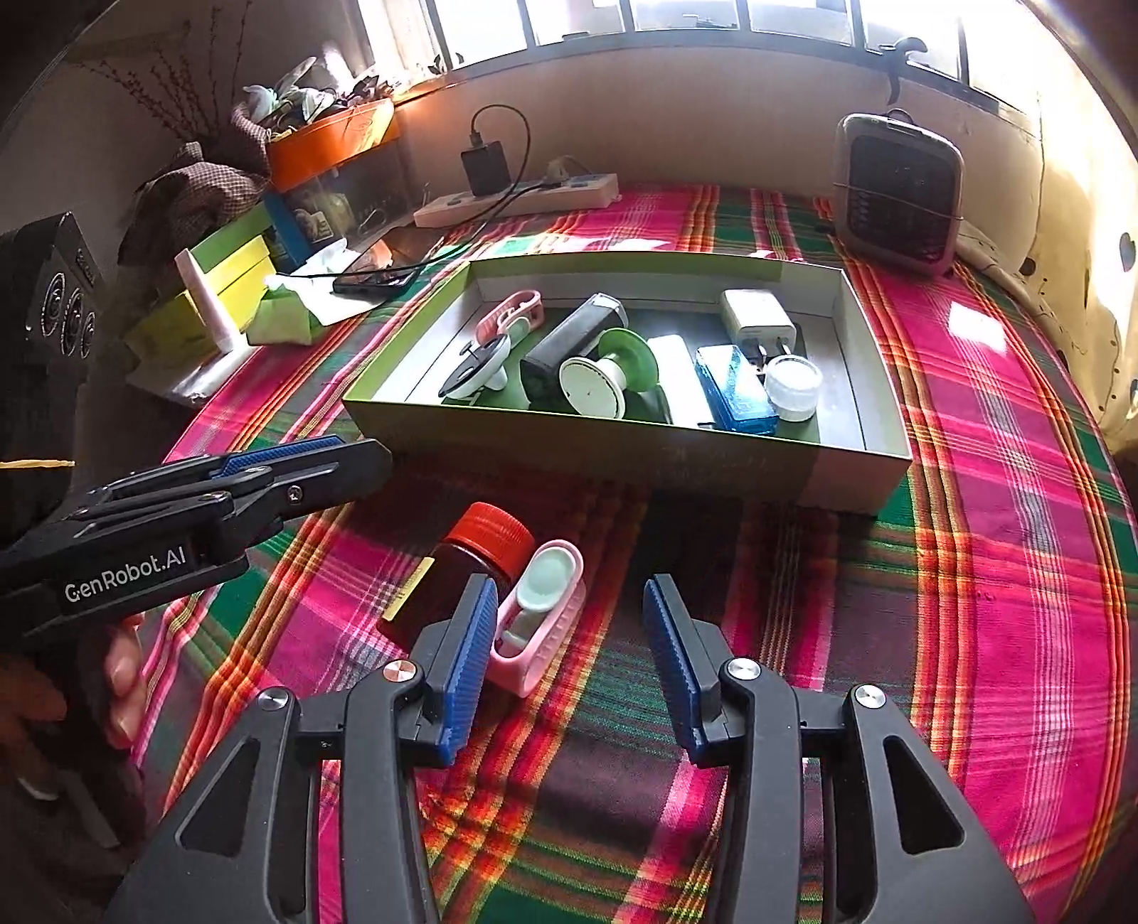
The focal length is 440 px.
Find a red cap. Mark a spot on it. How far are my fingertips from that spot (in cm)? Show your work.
Where the fingertips would meet: at (569, 597), depth ≈ 12.9 cm
Red cap: at (488, 531), depth ≈ 14.2 cm
Ahead = object depth - fingertip depth = 14.2 - 12.9 = 1.3 cm
Right of the fingertips ≈ -2.7 cm
Down from the fingertips ≈ -1.9 cm
Straight-line distance = sqrt(ahead^2 + right^2 + down^2) = sqrt(1.3^2 + (-2.7)^2 + (-1.9)^2) = 3.5 cm
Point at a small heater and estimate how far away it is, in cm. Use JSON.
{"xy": [890, 194], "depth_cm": 22.2}
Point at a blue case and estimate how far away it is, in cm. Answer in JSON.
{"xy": [737, 396], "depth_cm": 17.2}
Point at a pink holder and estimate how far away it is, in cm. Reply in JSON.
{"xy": [523, 303], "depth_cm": 25.9}
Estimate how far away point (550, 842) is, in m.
0.097
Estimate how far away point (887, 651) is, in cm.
11.1
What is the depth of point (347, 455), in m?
0.127
